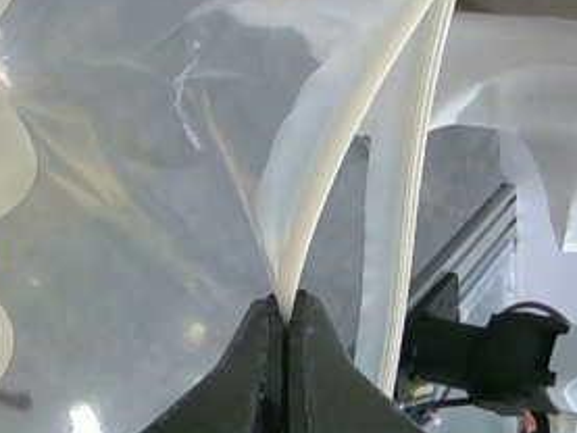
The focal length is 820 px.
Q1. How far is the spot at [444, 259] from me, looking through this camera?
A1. 84.8 cm

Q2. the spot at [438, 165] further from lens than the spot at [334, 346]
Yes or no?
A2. yes

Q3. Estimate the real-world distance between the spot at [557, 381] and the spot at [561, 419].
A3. 49.9 cm

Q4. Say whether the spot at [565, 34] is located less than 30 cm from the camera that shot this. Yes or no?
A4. no

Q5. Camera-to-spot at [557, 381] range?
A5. 67.8 cm

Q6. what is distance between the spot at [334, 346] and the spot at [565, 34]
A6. 52.1 cm

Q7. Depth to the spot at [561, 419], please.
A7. 113.0 cm

